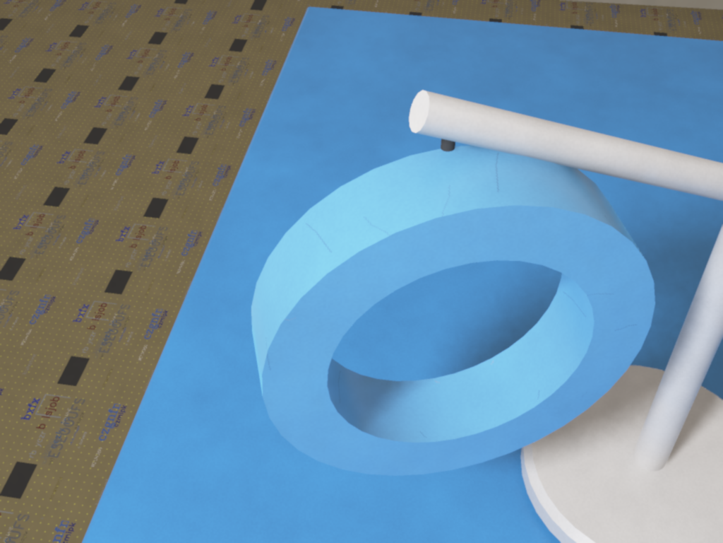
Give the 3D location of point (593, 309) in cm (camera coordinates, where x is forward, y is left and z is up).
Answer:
(23.7, -6.3, -1.0)

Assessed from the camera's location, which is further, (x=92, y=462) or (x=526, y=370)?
(x=92, y=462)

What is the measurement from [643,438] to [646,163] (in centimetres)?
14.8

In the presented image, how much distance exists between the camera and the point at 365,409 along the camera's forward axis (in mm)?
264

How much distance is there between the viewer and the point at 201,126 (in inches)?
81.18

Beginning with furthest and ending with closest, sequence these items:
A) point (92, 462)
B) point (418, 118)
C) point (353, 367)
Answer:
point (92, 462)
point (353, 367)
point (418, 118)

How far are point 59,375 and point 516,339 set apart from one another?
1.285 metres

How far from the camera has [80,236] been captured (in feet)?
5.877

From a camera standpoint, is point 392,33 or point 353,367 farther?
point 392,33

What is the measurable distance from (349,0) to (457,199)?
2416 mm

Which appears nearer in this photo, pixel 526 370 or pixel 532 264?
pixel 526 370

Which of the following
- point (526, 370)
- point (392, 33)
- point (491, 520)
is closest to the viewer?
point (526, 370)

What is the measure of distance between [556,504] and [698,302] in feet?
0.331

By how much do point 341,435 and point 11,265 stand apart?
1631 mm

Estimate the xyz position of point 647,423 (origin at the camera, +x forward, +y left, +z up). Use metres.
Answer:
(0.333, -0.109, -0.058)

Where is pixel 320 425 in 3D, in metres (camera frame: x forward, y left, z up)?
(0.248, 0.012, -0.044)

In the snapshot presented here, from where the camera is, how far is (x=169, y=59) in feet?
7.460

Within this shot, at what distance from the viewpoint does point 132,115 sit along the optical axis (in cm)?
209.4

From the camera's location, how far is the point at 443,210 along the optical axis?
202 mm

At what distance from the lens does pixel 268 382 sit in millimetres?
230

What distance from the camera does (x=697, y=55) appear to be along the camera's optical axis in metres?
0.592

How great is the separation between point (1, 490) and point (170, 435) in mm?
1145

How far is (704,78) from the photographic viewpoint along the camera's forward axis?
1.877ft
